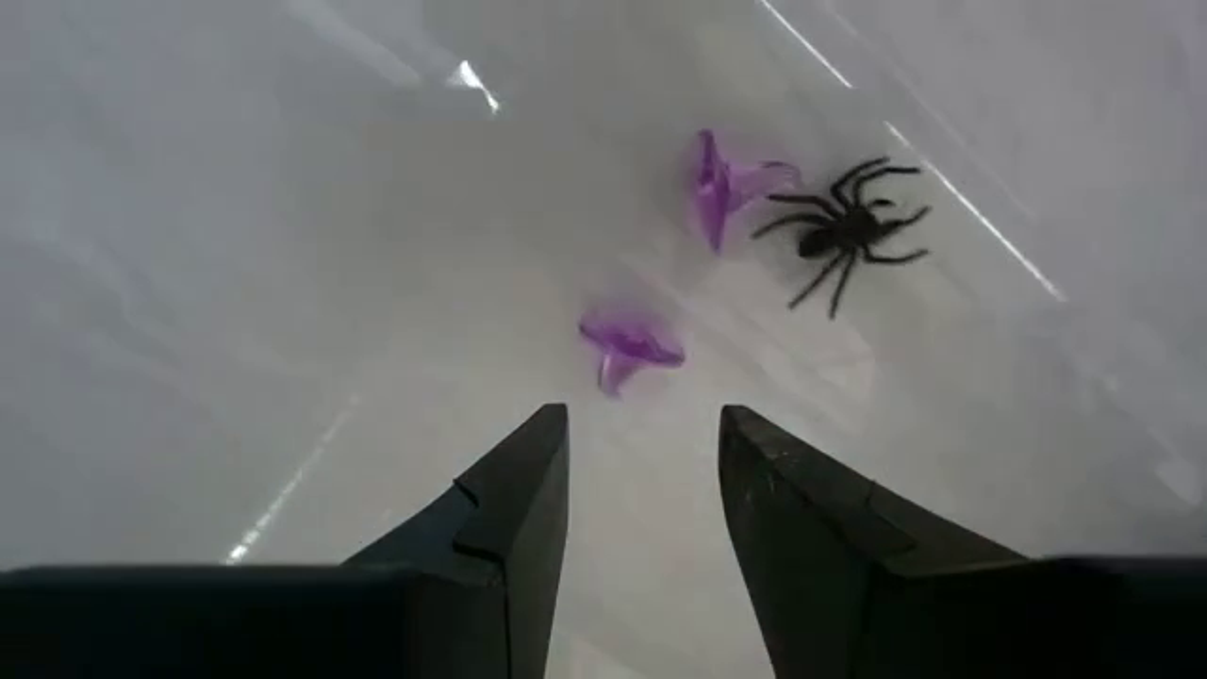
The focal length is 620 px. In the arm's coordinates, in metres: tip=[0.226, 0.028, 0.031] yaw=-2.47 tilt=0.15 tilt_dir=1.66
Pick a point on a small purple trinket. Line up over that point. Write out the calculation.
Small purple trinket: at (634, 342)
Spot straight below the gripper: (658, 344)
Gap right in the image ≈ -0.006 m
Gap up in the image ≈ 0.001 m
Image right, in the arm's axes = (cos(yaw), sin(yaw)) = (cos(-2.47), sin(-2.47)) = (-0.783, -0.622)
Image up, in the arm's axes = (-sin(yaw), cos(yaw)) = (0.622, -0.783)
Move = gap right · image right + gap up · image up = -0.006 · (-0.783, -0.622) + 0.001 · (0.622, -0.783) = (0.005, 0.003) m
Target = tip + move = (0.226, 0.028) + (0.005, 0.003) = (0.231, 0.031) m
Length of the move = √(0.005² + 0.003²) = 0.006 m
Lined up already (within 0.02 m)? 0.006 < 0.02, so yes
